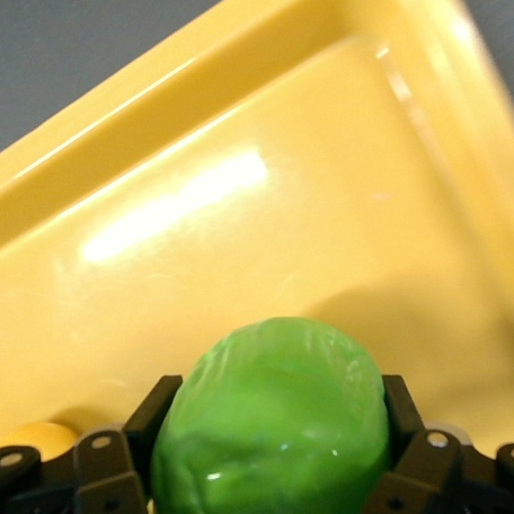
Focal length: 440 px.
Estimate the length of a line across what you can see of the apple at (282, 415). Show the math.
Physical span ~ 6.2 cm
Endpoints: (166, 415), (388, 415)
Apparent span = 388 - 166 = 222 px
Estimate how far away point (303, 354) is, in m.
0.12
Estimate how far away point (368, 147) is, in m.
0.18
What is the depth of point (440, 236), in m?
0.18
